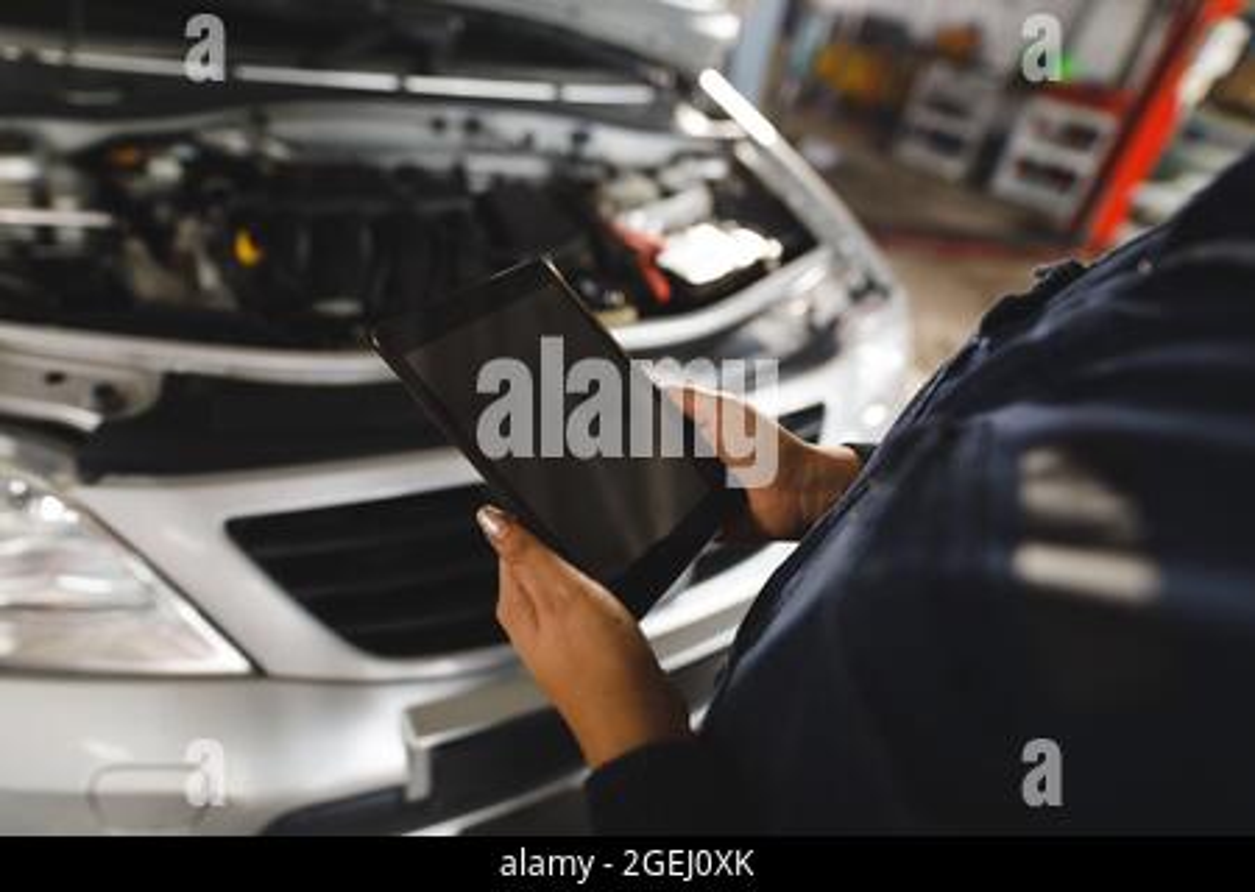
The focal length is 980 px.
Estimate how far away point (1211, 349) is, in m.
0.293
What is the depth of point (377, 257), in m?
0.768
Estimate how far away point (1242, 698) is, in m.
0.289
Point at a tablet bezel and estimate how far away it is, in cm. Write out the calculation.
Position in the image: (492, 302)
Opposite edges: (433, 305), (690, 561)
Size in pixels = √((690 − 433)² + (561 − 305)²) = 363 px
Actual size ≈ 20.0 cm
Distance from the camera = focal length × actual size / size in pixels = 980 × 20.0 / 363 = 54.0 cm
